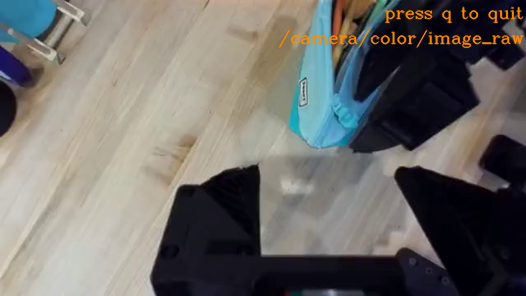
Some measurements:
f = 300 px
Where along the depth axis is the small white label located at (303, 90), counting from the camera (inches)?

That's 13.8 inches.

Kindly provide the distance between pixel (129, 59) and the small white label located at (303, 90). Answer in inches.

About 10.0 inches.

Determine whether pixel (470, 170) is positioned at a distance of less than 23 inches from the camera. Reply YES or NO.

YES

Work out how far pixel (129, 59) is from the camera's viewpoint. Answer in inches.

Pixel (129, 59) sits about 16.7 inches away.

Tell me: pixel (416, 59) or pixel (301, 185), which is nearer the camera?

It's pixel (416, 59).

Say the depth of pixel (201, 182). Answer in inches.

15.5 inches or so.

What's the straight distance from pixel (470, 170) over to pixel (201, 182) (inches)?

roughly 13.1 inches

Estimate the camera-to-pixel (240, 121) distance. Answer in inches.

15.6 inches from the camera.

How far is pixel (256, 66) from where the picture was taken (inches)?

It's roughly 15.8 inches from the lens.

